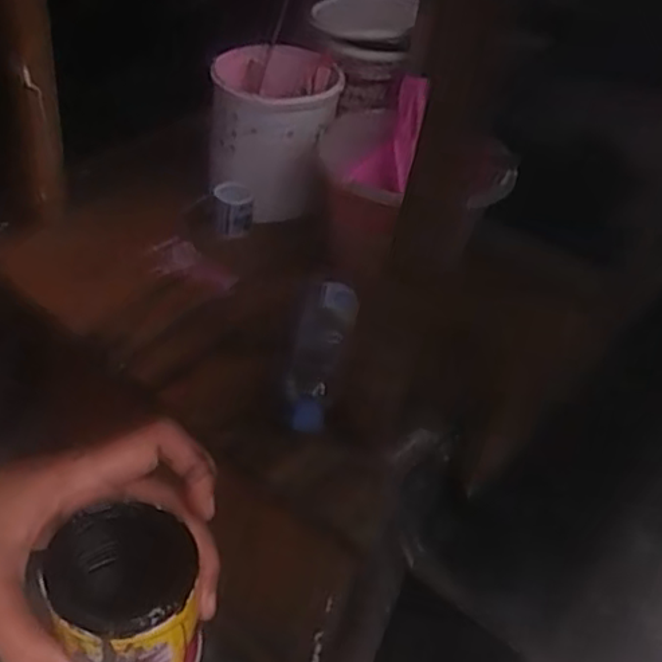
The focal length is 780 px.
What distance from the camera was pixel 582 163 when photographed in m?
1.366

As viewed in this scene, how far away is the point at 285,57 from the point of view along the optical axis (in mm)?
1149

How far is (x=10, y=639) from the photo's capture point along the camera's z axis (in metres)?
0.264

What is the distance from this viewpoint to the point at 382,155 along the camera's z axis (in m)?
1.032

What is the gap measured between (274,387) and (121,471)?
565 millimetres

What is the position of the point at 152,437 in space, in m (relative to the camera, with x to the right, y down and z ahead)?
(-0.075, 0.044, 0.306)

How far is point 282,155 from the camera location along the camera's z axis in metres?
1.077

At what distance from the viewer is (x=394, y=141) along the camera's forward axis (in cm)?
103.5

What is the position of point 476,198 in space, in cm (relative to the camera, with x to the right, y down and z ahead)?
(15.7, -14.9, 96.5)

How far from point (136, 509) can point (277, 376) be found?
58.5 cm

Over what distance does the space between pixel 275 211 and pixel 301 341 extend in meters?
0.295

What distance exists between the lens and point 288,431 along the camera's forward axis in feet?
2.688

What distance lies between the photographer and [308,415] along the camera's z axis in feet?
2.712

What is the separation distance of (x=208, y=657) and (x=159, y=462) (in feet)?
3.871

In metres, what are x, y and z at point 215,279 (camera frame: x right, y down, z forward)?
(-0.161, -0.062, 1.017)

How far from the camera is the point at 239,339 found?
0.930 metres
